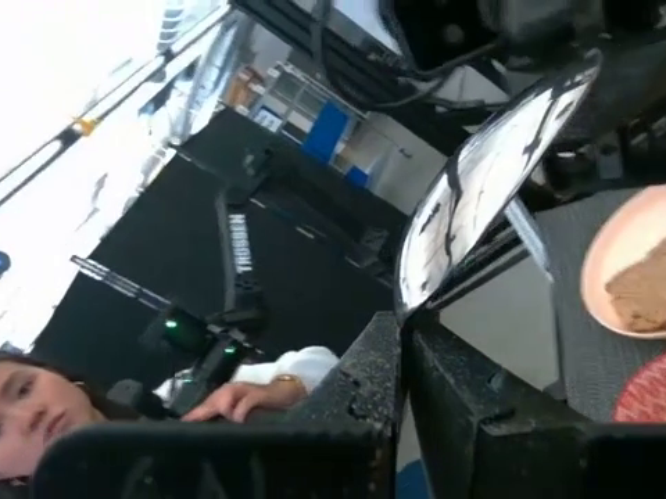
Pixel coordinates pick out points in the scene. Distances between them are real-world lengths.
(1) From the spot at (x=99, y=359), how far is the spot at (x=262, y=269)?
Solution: It comes to 853 mm.
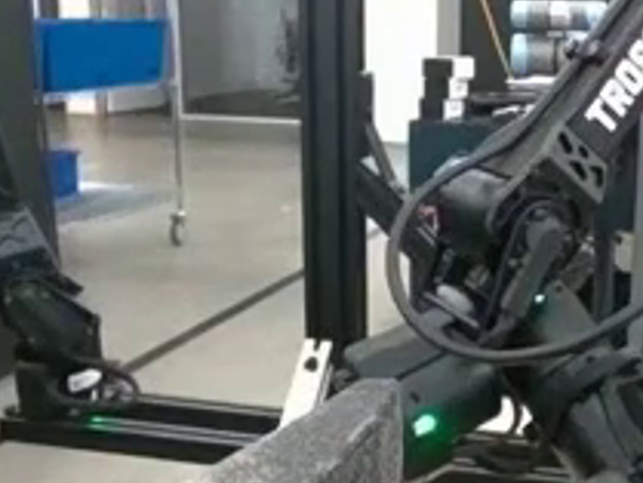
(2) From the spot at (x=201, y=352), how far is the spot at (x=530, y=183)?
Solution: It comes to 2631 mm.
